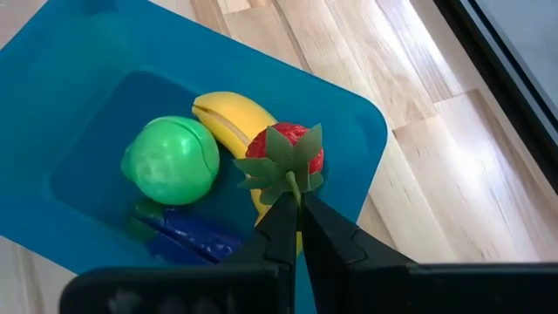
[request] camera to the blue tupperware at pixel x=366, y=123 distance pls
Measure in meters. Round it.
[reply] 0.15 meters
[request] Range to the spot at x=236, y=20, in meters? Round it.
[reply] 0.23 meters
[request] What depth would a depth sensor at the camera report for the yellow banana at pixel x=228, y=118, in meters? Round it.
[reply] 0.17 meters
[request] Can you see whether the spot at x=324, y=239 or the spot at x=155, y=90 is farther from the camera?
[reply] the spot at x=155, y=90
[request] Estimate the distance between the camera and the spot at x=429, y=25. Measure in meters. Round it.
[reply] 0.25 meters
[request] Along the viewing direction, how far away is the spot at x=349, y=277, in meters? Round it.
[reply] 0.06 meters
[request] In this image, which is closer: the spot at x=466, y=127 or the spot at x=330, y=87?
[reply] the spot at x=330, y=87
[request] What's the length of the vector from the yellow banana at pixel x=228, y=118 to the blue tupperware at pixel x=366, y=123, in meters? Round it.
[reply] 0.08 meters
